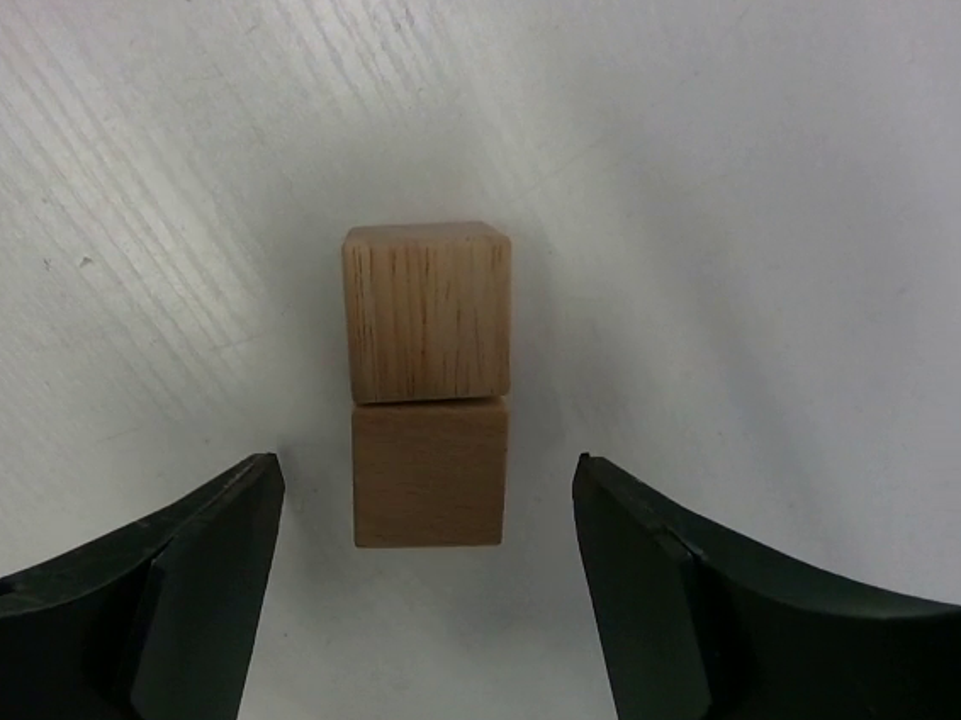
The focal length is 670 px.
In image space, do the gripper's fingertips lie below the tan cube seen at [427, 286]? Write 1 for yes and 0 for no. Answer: 1
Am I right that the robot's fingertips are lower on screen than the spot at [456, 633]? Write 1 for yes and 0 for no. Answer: 0
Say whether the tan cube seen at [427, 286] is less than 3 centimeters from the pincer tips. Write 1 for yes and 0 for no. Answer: 0
